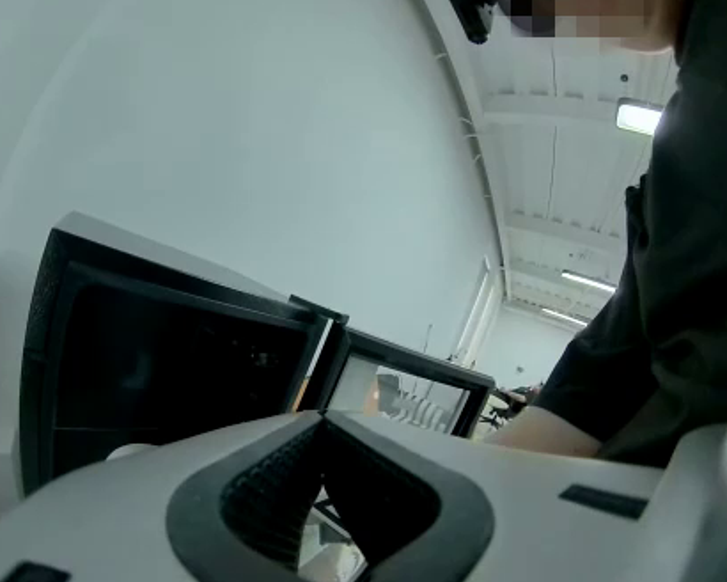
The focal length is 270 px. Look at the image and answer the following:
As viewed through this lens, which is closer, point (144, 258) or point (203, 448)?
point (203, 448)

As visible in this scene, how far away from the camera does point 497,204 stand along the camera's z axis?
288.1 cm

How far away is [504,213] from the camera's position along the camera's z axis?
317.1cm

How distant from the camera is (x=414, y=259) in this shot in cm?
180.7

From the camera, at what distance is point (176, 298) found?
0.226 meters

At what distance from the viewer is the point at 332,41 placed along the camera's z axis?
0.808 metres

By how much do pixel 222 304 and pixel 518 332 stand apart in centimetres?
537.8

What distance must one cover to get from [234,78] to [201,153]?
25.8cm

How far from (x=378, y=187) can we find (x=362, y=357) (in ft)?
3.513

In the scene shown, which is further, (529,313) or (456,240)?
(529,313)

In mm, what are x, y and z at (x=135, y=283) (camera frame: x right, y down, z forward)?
(-203, -5, 188)

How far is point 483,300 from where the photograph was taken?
12.497ft

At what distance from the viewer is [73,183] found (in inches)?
14.08

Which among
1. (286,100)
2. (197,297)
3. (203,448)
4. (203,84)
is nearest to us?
(203,448)

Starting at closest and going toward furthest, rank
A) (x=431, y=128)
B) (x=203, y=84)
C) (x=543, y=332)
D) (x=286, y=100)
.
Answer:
1. (x=203, y=84)
2. (x=286, y=100)
3. (x=431, y=128)
4. (x=543, y=332)

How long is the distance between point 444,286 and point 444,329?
59.3cm

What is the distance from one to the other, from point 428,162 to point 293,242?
3.762ft

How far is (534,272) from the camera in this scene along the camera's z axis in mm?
3982

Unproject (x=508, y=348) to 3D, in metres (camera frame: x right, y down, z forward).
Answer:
(2.652, 1.057, 4.717)

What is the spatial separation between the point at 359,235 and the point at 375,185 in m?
0.260

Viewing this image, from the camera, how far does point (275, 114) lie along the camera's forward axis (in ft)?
2.435

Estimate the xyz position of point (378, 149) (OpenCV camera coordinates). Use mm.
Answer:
(89, -682, 1211)
